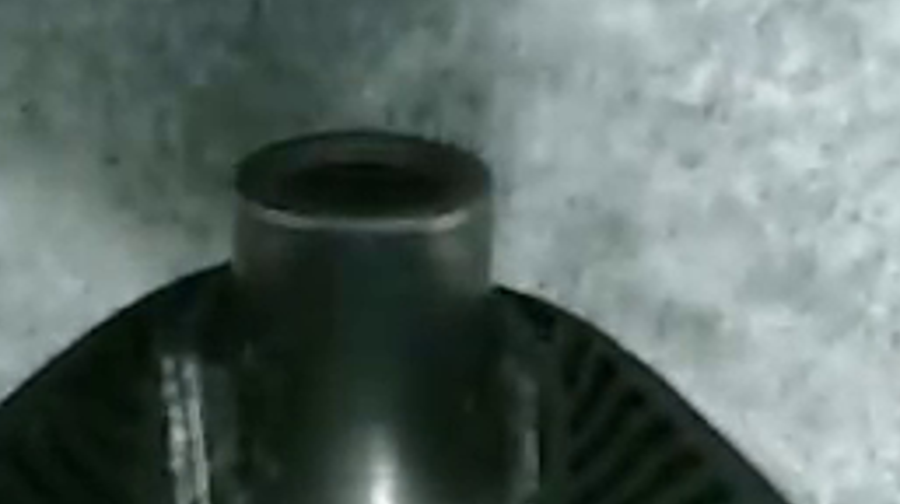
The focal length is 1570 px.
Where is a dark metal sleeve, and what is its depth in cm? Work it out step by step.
Location: (358, 397)
Edge pixels: (243, 406), (495, 406)
Size in pixels = 495 - 243 = 252 px
Real size ≈ 1.8 cm
Distance = focal length · real size / size in pixels = 1570 · 1.8 / 252 = 11.2 cm
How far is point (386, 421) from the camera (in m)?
0.105
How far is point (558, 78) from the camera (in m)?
0.125
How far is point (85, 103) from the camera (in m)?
0.126
